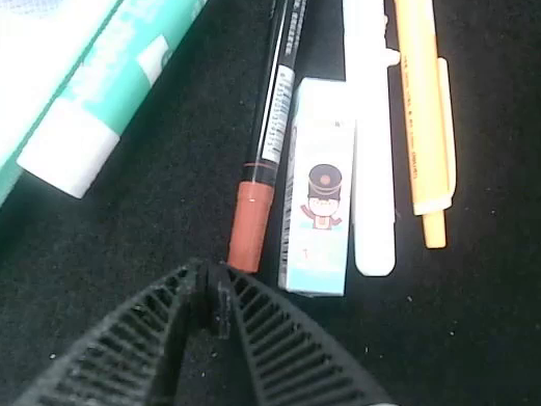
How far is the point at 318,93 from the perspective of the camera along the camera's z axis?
0.444ft

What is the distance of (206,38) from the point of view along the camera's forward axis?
0.488ft

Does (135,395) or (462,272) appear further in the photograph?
(462,272)

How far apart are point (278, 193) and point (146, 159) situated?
0.042 m

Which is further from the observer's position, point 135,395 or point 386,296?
point 386,296

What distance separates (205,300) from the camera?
12.5 cm

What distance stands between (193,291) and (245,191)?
0.110ft

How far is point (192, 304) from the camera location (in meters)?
0.119

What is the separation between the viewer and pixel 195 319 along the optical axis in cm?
12.2

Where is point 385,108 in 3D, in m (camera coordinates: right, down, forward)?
(0.034, -0.028, 0.143)

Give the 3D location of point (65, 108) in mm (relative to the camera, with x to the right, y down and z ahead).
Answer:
(-55, -25, 124)

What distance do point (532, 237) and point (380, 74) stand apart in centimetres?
6.7

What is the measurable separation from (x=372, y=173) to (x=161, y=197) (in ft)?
0.205

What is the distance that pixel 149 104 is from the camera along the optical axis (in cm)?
14.5

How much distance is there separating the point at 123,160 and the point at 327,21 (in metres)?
0.078

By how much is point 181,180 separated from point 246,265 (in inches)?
1.32

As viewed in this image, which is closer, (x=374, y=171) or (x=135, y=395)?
(x=135, y=395)

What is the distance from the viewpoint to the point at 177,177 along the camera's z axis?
0.143 meters

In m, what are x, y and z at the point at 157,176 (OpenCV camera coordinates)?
(-0.035, -0.008, 0.142)

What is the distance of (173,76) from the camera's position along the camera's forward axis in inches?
5.77

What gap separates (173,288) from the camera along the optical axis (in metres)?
0.118
